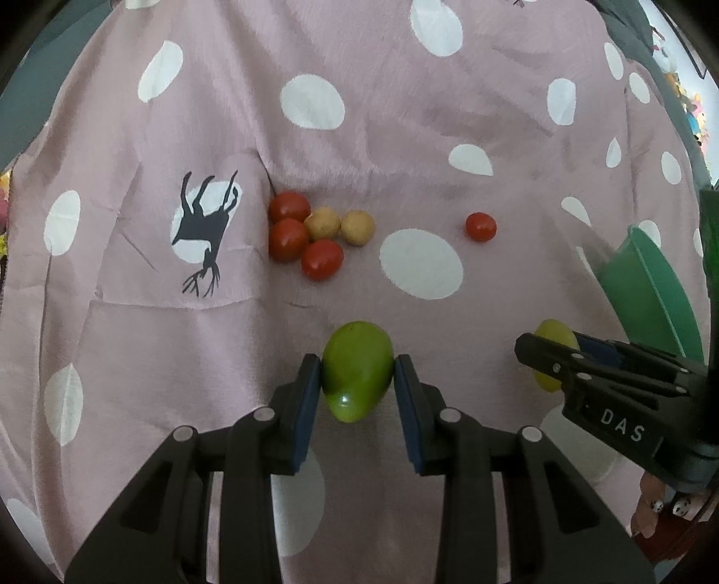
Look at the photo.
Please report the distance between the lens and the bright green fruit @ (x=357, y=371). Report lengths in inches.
4.3 in

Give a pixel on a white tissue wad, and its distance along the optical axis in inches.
no white tissue wad in this image

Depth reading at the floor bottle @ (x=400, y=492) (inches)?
no floor bottle in view

